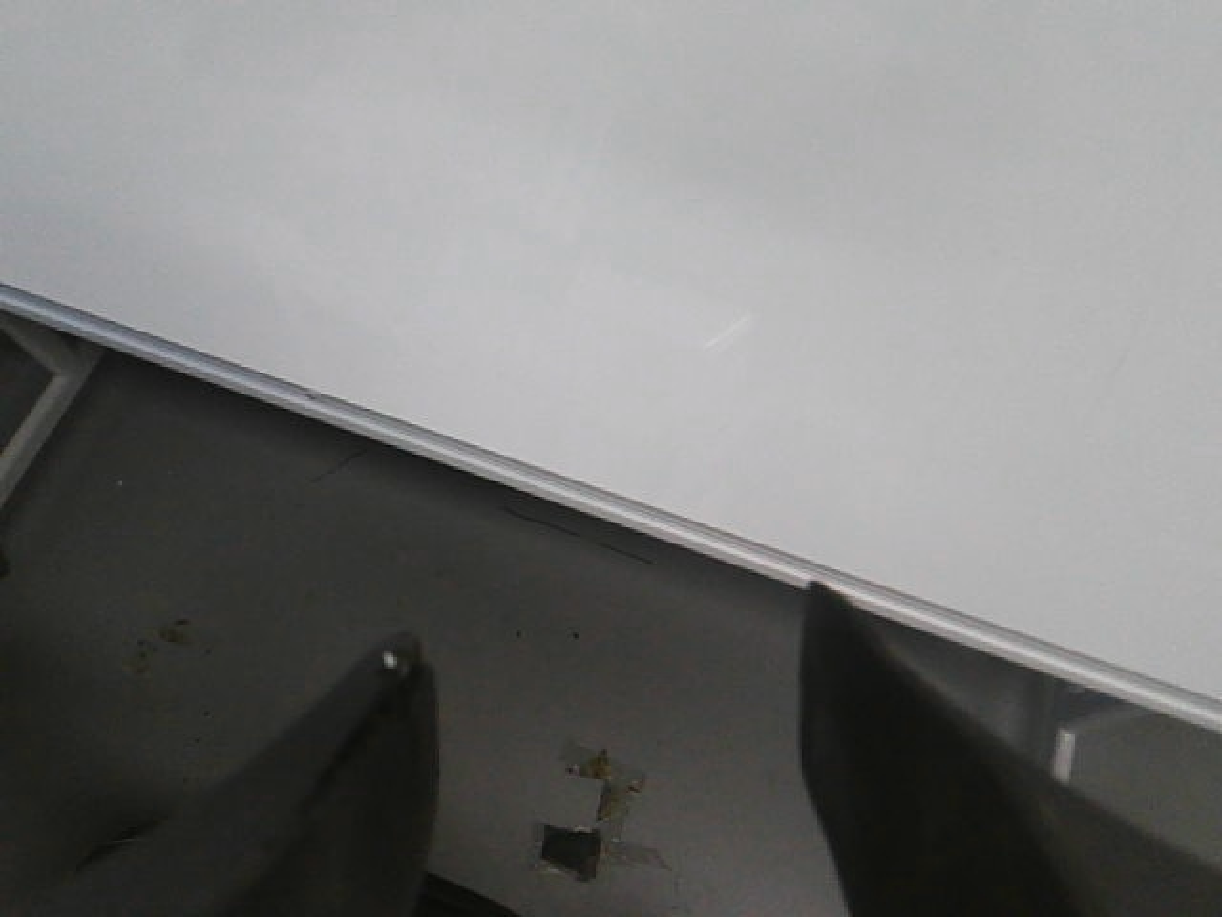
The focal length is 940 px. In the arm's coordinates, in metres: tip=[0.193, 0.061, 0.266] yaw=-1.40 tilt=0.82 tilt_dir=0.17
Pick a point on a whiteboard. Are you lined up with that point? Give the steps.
Whiteboard: at (829, 285)
Going straight down, the gripper lands at: (631, 881)
Error right in the picture ≈ 0.084 m
Error up in the picture ≈ 0.195 m
Picture right, in the arm's axes = (cos(yaw), sin(yaw)) = (cos(-1.40), sin(-1.40)) = (0.170, -0.985)
Picture up, in the arm's axes = (-sin(yaw), cos(yaw)) = (0.985, 0.170)
Move = error right × picture right + error up × picture up = 0.084 × (0.170, -0.985) + 0.195 × (0.985, 0.170) = (0.206, -0.050) m
Target = tip + move = (0.193, 0.061) + (0.206, -0.050) = (0.399, 0.011) m
Length of the move = √(0.206² + (-0.050)²) = 0.212 m
Lined up (within 0.02 m)? 0.212 ≥ 0.02, so no
